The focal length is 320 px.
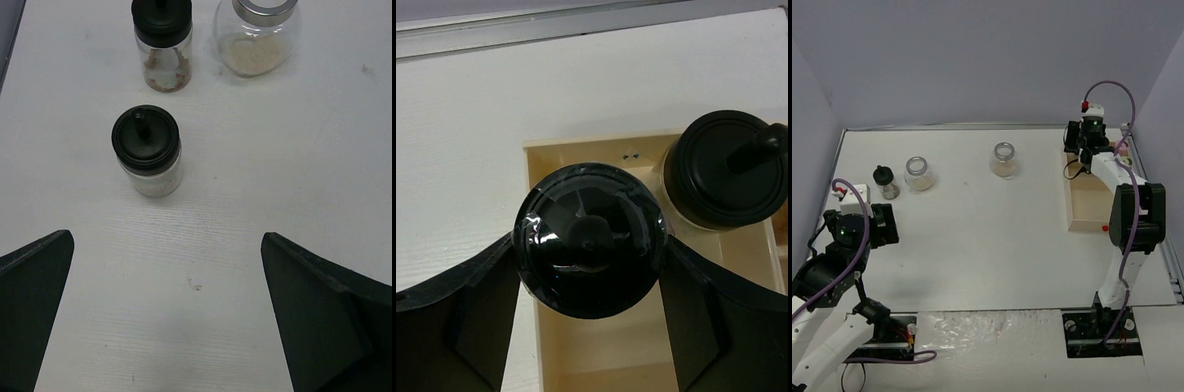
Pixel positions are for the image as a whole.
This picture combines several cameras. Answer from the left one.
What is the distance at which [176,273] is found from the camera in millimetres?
359

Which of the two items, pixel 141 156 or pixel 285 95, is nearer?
pixel 141 156

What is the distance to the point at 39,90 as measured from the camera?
1.349 ft

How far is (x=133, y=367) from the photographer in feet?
1.10

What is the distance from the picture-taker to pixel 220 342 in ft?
1.12

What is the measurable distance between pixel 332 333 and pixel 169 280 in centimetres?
28.8

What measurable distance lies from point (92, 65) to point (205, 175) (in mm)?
215

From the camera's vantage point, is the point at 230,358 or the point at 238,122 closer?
the point at 230,358

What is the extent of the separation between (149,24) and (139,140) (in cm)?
12.3

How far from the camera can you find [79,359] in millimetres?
334

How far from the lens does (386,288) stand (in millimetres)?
84

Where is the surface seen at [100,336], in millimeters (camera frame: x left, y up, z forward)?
(105, -154, 341)

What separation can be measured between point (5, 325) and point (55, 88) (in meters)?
0.39

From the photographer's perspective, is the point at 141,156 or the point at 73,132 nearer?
the point at 141,156

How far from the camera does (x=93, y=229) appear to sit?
0.37m

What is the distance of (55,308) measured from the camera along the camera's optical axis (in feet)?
0.42

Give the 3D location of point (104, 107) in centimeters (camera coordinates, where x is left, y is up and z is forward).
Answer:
(11.8, 11.4, 40.7)
